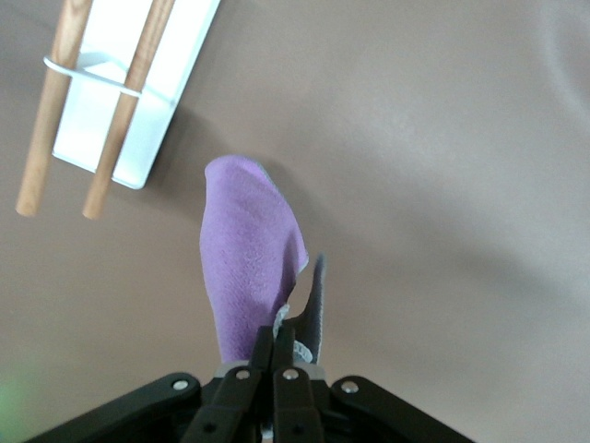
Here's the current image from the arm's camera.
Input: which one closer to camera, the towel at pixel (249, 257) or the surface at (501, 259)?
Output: The towel at pixel (249, 257)
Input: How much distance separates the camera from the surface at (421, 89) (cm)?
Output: 41.6 centimetres
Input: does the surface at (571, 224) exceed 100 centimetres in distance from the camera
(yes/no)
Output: No
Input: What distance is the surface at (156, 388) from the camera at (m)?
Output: 0.110 metres
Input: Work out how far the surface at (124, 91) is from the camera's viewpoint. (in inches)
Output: 10.8 inches
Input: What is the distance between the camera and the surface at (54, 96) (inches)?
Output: 9.7 inches
